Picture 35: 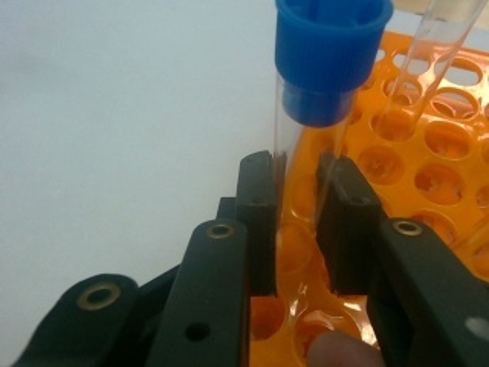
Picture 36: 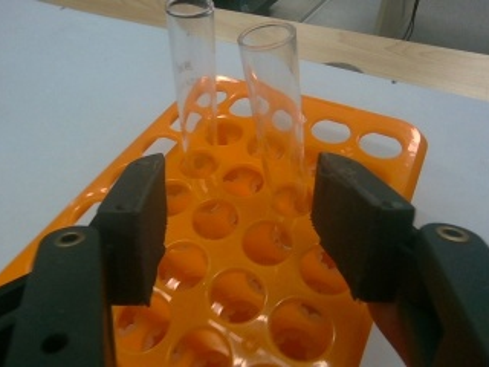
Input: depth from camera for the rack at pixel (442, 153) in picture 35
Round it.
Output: 5 inches
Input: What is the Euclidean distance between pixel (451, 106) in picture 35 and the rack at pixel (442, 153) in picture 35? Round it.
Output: 1 inch
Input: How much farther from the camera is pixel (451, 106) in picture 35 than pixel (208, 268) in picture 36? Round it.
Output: 1 inch
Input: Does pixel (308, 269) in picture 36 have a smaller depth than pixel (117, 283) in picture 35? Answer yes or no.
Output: no
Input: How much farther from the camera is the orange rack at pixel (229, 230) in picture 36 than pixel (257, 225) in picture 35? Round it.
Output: 2 inches
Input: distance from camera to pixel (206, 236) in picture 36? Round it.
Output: 5 inches
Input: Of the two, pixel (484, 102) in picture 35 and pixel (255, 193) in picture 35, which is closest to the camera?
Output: pixel (255, 193) in picture 35
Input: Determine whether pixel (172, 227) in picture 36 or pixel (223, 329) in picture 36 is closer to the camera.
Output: pixel (223, 329) in picture 36
